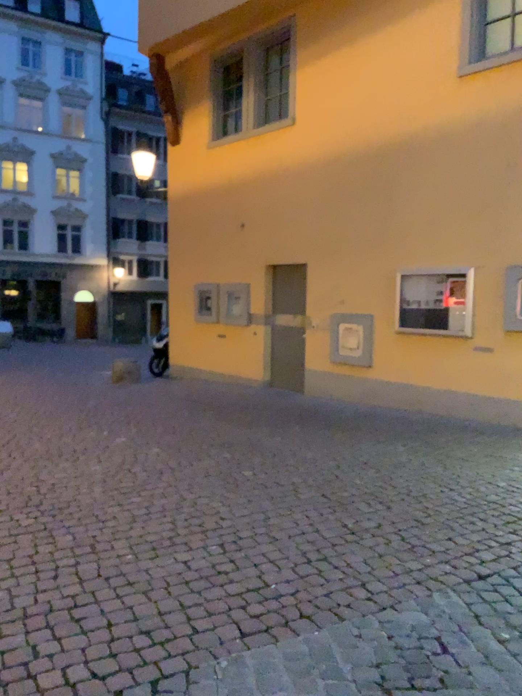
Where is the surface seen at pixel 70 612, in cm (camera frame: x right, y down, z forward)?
(-83, 119, 256)

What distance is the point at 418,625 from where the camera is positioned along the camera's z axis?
2.50 meters

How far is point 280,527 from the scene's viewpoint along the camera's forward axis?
3580 mm

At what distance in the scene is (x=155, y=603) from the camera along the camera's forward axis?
264cm

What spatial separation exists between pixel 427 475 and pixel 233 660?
2811mm

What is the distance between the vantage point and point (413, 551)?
10.6 ft

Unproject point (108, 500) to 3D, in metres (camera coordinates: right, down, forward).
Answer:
(-1.03, 1.09, 3.95)

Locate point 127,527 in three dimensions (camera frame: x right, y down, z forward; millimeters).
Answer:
(-797, 1129, 3506)

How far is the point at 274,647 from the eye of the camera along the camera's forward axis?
233 centimetres

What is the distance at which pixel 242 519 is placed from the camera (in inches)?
146

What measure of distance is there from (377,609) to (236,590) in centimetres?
66

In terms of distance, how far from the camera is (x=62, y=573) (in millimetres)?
2908

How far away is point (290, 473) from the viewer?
4711 millimetres

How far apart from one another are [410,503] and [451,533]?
0.53 metres

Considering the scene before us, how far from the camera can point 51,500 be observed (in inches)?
155
